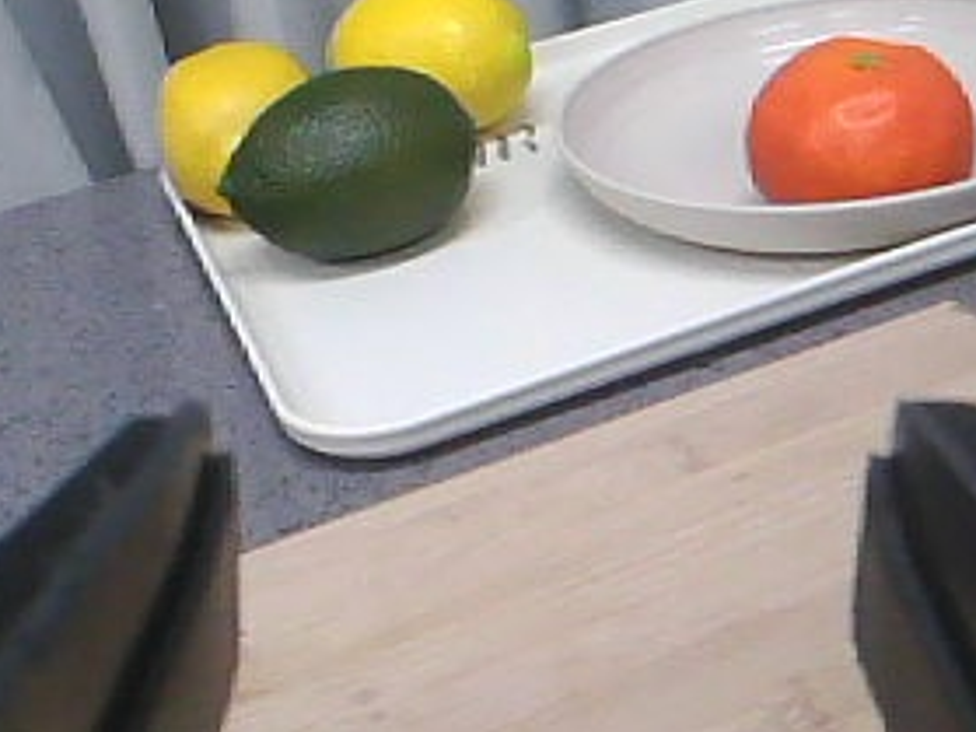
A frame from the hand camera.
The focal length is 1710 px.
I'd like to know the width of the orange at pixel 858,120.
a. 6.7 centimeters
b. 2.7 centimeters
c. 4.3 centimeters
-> a. 6.7 centimeters
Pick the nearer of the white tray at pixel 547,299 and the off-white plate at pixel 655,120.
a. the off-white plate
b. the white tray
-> b. the white tray
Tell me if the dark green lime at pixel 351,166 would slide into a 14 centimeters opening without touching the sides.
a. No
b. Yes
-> b. Yes
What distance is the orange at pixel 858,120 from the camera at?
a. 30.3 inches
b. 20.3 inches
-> b. 20.3 inches
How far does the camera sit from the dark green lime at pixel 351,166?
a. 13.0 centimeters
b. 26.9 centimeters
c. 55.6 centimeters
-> c. 55.6 centimeters
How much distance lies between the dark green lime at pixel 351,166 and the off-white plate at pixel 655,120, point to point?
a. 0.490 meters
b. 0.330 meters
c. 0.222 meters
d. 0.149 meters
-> d. 0.149 meters
